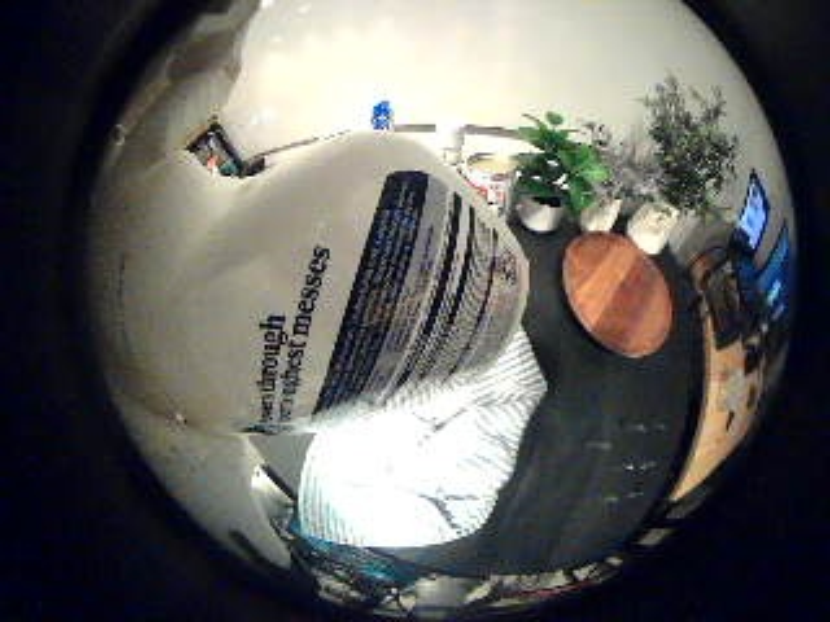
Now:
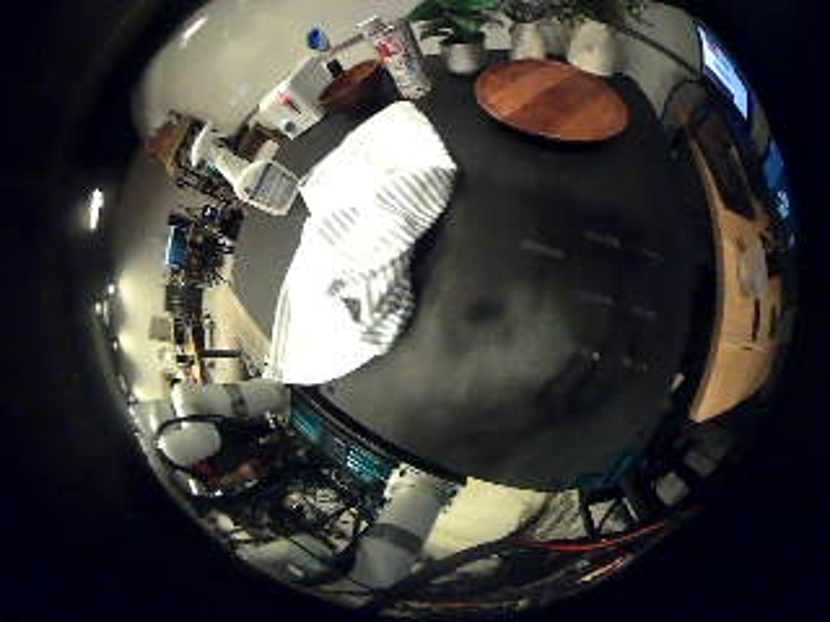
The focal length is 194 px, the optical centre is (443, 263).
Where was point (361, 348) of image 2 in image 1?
[443, 532]
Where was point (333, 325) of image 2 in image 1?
[400, 511]
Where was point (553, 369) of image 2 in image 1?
[585, 514]
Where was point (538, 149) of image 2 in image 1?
[604, 353]
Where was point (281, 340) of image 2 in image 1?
[319, 503]
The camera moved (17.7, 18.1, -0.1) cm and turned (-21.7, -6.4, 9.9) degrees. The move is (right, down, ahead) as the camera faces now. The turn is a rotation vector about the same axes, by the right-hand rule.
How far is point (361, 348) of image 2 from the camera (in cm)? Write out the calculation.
In image 1: (443, 532)
Lens distortion: too large to triangulate
Estimated depth: about 22.3 cm
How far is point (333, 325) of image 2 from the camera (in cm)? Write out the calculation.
In image 1: (400, 511)
Lens distortion: too large to triangulate
Estimated depth: about 25.3 cm
